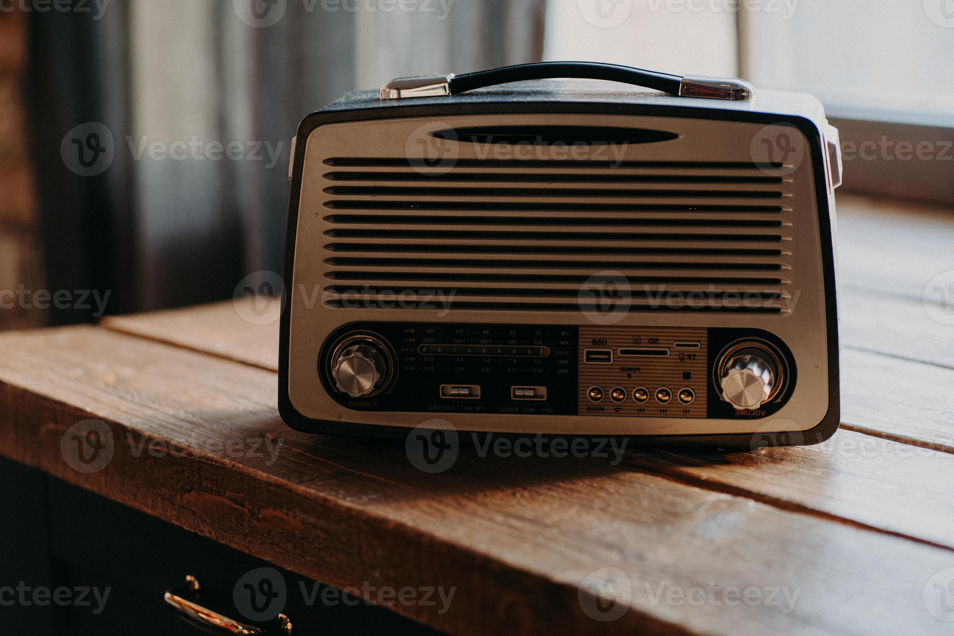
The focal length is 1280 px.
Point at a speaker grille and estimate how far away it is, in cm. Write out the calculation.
Pixel: (558, 234)
Opposite edges: (325, 230), (791, 238)
Apparent size = sqrt((791 - 325)^2 + (238 - 230)^2) = 466 px
Physical size ≈ 21.7 cm
Depth = focal length * physical size / apparent size = 1280 * 21.7 / 466 = 59.6 cm
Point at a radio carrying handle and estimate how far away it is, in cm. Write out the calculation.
Pixel: (569, 70)
Opposite edges: (381, 88), (753, 88)
Apparent size = 753 - 381 = 372 px
Physical size ≈ 18.1 cm
Depth = focal length * physical size / apparent size = 1280 * 18.1 / 372 = 62.3 cm
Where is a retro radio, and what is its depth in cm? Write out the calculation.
Pixel: (566, 260)
Opposite edges: (287, 256), (833, 264)
Apparent size = sqrt((833 - 287)^2 + (264 - 256)^2) = 546 px
Physical size ≈ 25.5 cm
Depth = focal length * physical size / apparent size = 1280 * 25.5 / 546 = 59.8 cm
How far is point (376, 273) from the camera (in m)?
0.603
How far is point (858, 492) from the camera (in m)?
0.582
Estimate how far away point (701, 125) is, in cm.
58.3
